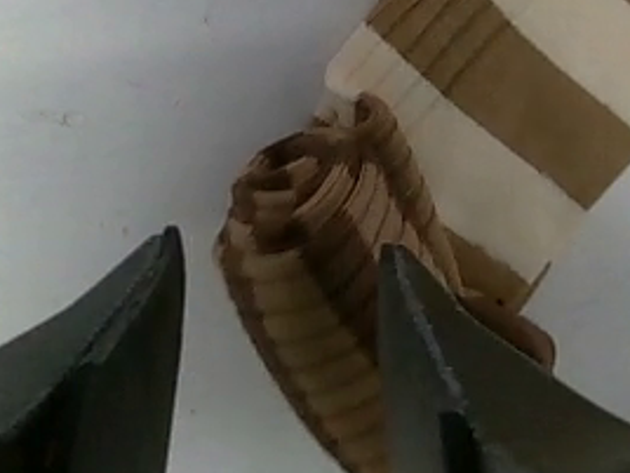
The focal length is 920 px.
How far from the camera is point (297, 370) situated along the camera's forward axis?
0.589ft

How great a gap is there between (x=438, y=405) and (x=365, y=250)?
9.0 cm

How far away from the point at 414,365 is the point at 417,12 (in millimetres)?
115

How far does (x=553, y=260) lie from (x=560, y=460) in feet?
0.642

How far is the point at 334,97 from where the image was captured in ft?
0.653

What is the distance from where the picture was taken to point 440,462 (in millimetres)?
77

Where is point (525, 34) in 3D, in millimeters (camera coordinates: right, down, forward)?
(48, -46, 206)

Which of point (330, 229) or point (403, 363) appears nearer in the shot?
point (403, 363)

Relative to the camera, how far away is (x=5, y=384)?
0.088 meters

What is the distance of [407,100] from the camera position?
20.2cm

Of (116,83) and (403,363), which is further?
(116,83)

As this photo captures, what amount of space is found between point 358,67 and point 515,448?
13.7 cm

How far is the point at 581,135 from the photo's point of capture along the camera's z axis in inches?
8.50

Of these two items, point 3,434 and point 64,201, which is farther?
point 64,201

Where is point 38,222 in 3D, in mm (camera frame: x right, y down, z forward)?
(-57, -3, 192)

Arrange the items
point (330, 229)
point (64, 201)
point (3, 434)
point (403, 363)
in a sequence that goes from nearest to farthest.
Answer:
1. point (3, 434)
2. point (403, 363)
3. point (330, 229)
4. point (64, 201)

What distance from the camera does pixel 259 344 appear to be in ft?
0.595

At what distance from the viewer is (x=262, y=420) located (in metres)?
0.224

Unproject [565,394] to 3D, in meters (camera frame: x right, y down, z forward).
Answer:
(0.023, 0.015, 0.087)

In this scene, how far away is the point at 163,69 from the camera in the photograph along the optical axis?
187 mm

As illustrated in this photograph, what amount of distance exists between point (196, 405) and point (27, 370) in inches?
5.08

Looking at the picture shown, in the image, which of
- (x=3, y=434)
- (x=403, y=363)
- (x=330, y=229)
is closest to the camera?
(x=3, y=434)
